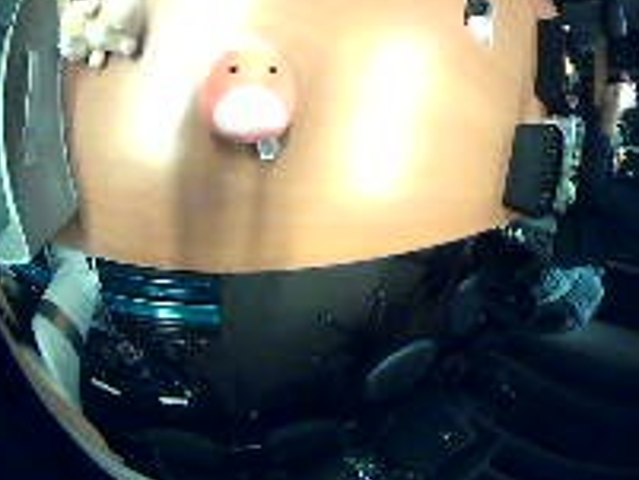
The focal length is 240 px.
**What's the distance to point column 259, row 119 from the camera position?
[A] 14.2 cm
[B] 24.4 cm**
[B]

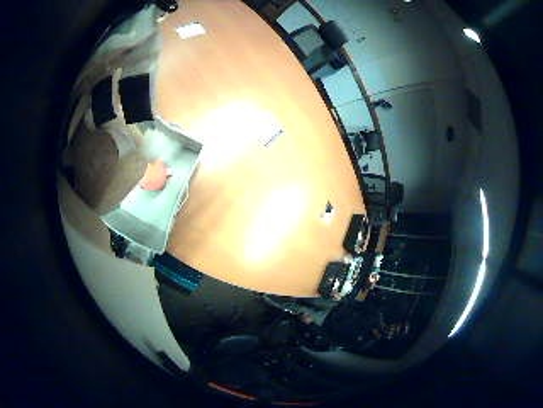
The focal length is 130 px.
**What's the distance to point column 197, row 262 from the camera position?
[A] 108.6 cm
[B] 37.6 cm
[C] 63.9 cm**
[B]

